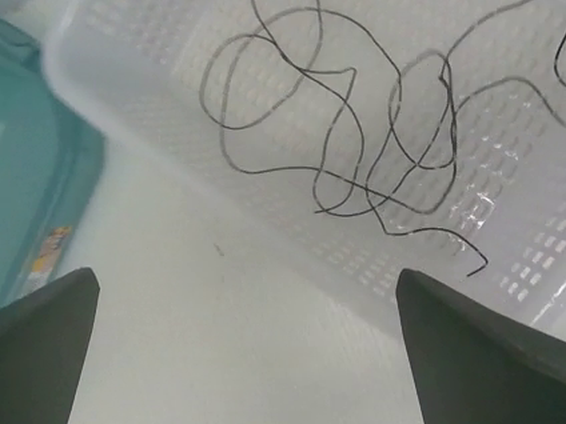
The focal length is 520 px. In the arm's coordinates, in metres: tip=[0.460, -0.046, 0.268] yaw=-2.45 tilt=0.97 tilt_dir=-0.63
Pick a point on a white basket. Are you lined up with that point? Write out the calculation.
White basket: pixel (549, 198)
Where the gripper would land if lowered vertically: (335, 269)
Offset right in the picture ≈ 0.118 m
Offset up in the picture ≈ 0.042 m
Picture right, in the arm's axes = (cos(yaw), sin(yaw)) = (cos(-2.45), sin(-2.45)) = (-0.770, -0.638)
Picture up, in the arm's axes = (-sin(yaw), cos(yaw)) = (0.638, -0.770)
Move = offset right × picture right + offset up × picture up = 0.118 × (-0.770, -0.638) + 0.042 × (0.638, -0.770) = (-0.064, -0.108) m
New position = tip + move = (0.460, -0.046) + (-0.064, -0.108) = (0.396, -0.154) m
Length of the move = √((-0.064)² + (-0.108)²) = 0.126 m
Lined up (within 0.02 m)? 0.126 ≥ 0.02, so no
